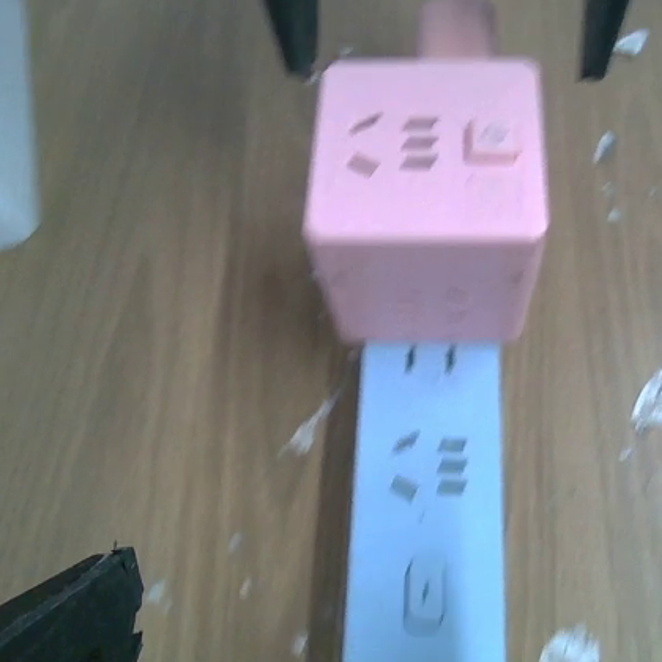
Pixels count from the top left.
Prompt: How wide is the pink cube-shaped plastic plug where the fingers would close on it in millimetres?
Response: About 58 millimetres

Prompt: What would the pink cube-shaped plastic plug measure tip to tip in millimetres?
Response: About 101 millimetres

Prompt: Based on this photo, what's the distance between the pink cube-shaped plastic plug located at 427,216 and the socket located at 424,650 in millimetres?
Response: About 113 millimetres

